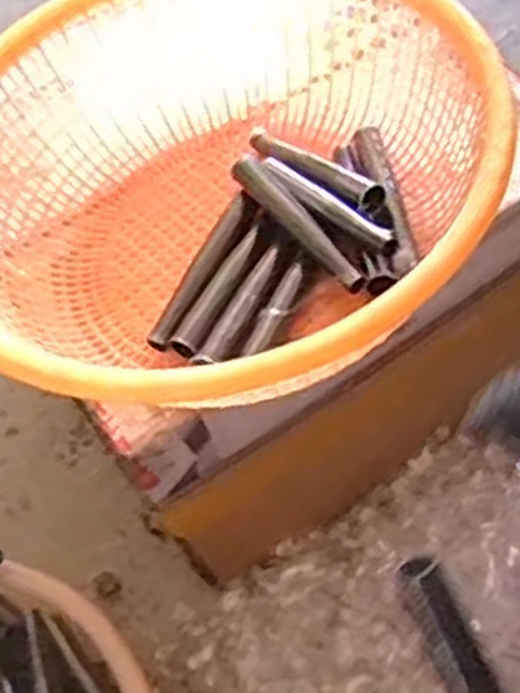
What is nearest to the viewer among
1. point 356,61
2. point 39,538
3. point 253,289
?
point 253,289

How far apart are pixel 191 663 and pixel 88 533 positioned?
0.194m

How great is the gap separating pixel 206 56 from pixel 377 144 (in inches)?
6.72

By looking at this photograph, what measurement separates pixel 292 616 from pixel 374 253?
1.085 feet

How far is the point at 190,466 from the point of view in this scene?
27.49 inches

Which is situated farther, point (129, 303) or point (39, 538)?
point (39, 538)

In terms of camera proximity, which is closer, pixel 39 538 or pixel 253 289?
pixel 253 289

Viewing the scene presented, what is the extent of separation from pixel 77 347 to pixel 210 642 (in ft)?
0.995

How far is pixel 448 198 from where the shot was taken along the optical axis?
0.694 metres

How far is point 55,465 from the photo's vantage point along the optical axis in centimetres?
100.7

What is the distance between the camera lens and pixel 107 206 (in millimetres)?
788

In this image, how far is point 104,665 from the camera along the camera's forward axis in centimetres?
76.8

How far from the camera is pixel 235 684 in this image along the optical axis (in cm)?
81.6

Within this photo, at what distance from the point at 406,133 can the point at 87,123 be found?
264 millimetres

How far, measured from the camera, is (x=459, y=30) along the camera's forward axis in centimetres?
65.3

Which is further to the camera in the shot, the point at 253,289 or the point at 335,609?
the point at 335,609

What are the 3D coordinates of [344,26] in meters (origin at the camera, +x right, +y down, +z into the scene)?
(0.069, -0.258, 0.752)

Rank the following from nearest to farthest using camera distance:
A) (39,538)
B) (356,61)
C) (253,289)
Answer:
(253,289) → (356,61) → (39,538)

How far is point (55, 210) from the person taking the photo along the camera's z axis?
30.79 inches

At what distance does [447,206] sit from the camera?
0.695 m

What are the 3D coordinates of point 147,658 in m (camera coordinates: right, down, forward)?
(-0.100, 0.284, 0.873)

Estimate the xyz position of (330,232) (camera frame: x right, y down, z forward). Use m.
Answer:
(0.053, -0.084, 0.690)

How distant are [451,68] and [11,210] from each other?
354 millimetres
